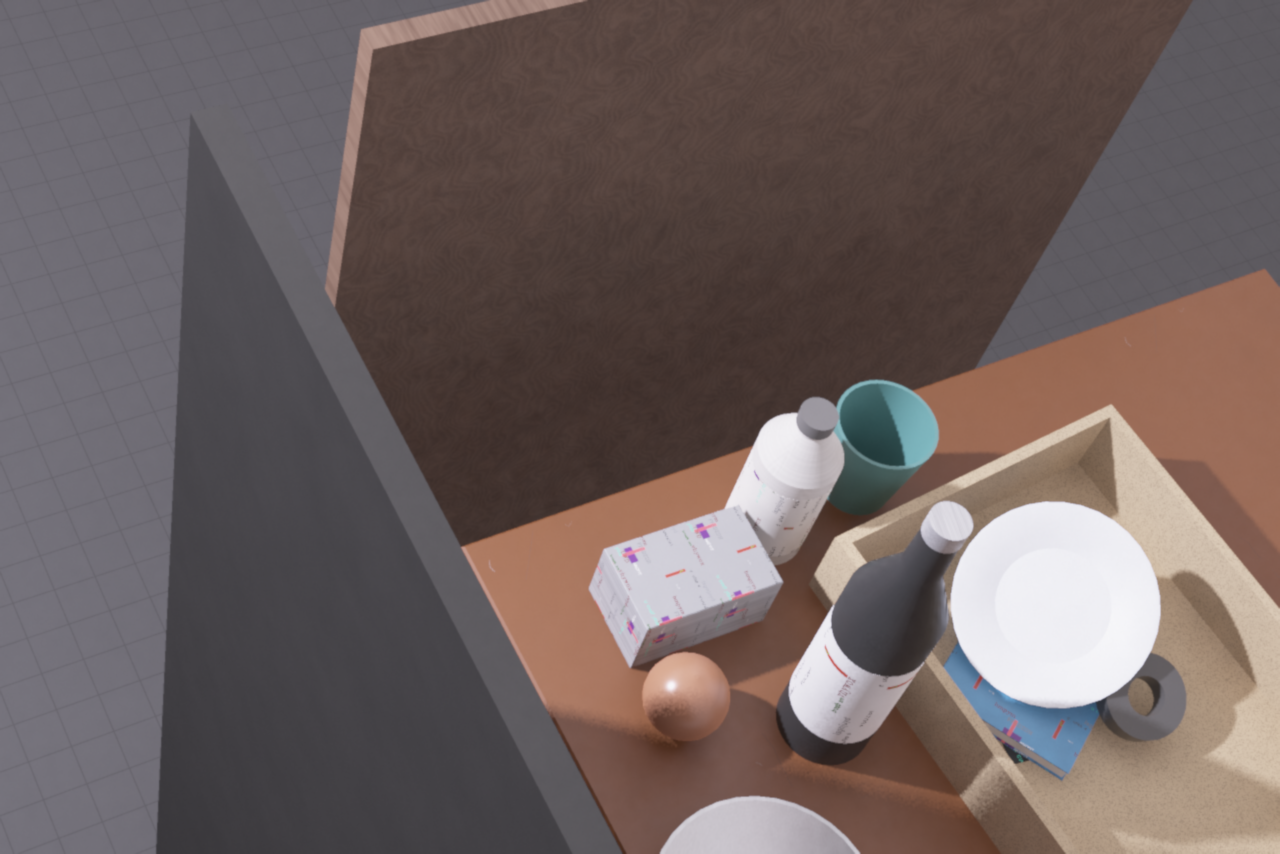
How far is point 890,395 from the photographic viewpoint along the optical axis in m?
1.686

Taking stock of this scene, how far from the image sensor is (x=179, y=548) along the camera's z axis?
4.561 feet

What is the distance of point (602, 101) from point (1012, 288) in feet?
2.731

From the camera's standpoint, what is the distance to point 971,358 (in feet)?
7.987

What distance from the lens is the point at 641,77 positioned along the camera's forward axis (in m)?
1.630

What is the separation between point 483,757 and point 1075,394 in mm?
1019

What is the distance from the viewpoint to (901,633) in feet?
4.644

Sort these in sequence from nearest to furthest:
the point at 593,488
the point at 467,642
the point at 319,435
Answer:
the point at 467,642 < the point at 319,435 < the point at 593,488

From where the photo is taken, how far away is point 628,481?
225.0 cm

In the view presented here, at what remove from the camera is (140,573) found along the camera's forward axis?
7.349 feet

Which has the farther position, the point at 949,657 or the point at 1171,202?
the point at 1171,202

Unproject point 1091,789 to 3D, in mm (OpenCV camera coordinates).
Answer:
(353, 284, 1609)

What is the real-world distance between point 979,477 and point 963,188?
19.18 inches

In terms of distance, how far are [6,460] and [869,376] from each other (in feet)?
3.180

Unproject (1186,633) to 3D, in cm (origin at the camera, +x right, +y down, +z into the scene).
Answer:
(45.5, 17.2, 171.1)

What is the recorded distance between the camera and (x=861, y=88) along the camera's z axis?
1.807 metres

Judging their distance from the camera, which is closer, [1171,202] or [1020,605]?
[1020,605]

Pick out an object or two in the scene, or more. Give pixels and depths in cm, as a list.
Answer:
- cup (882, 438): 171.9 cm
